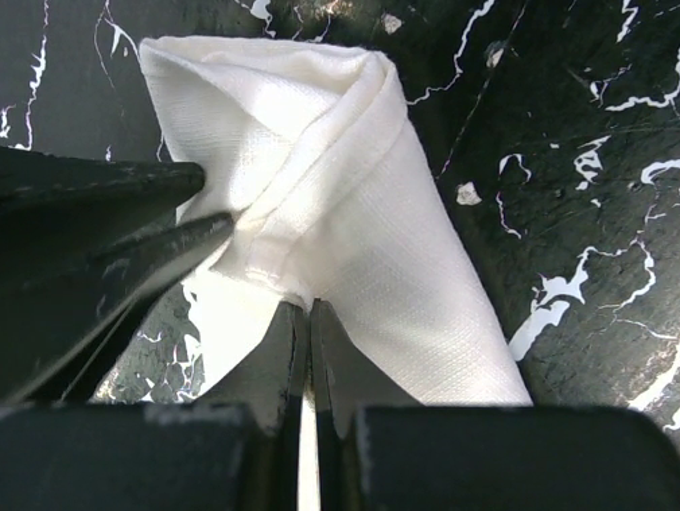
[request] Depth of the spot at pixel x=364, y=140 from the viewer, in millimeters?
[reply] Roughly 122mm.
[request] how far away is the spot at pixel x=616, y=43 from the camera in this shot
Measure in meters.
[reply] Its depth is about 0.119m.
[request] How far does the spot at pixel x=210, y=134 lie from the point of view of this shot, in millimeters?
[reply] Somewhere near 137mm.
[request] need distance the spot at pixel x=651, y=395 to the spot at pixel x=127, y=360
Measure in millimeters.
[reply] About 187mm, straight-line.
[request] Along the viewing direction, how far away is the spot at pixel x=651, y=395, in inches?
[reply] 5.9in or so.
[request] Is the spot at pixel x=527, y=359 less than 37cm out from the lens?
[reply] yes
